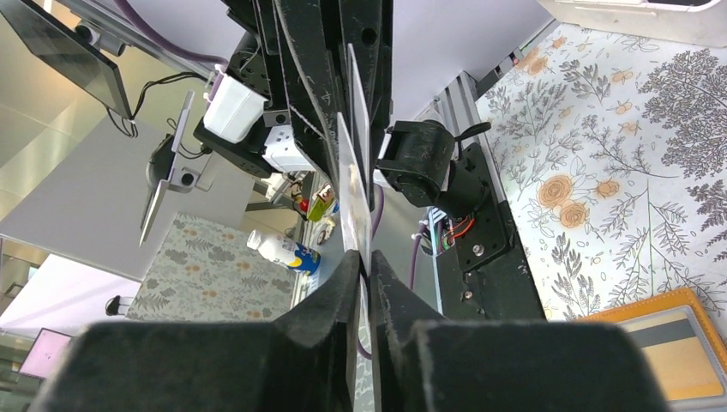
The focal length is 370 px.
Which lies at a shorter distance from the camera: the spot at pixel [410, 221] or the spot at pixel [74, 176]?

The spot at pixel [410, 221].

Compute the depth of the spot at pixel [620, 60] in camera coordinates. Give it in metres.

0.409 m.

I want to know how far the spot at pixel [527, 63] is from the camera. Give it in metres.

0.543 m.

For this image, is the camera closer to the spot at pixel [482, 25] or not, when compared with the spot at pixel [277, 287]?

Yes.

What's the distance to the spot at pixel [11, 283] from the camera position, in metres?

3.043 m.

